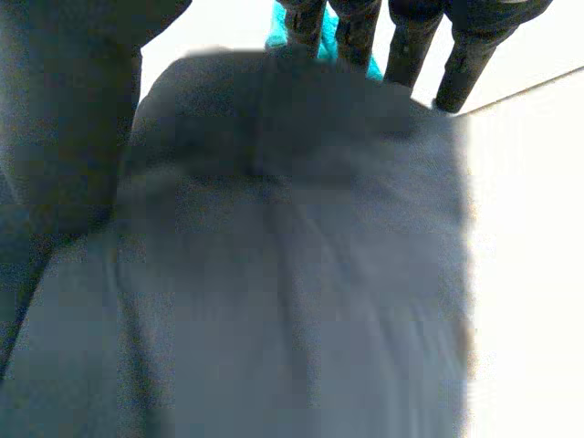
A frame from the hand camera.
How far back from the lens is the spot at (x=525, y=309)? I need it in millimeters. Answer in a sentence. The depth is 559 millimetres.
Compute the depth of the spot at (x=583, y=147) in camera coordinates. I need it in millimeters. Tell me briefly. Depth: 644 millimetres.
For this image, determine the depth of the spot at (x=504, y=215). I need it in millimeters. Tell me briefly. 657 millimetres.
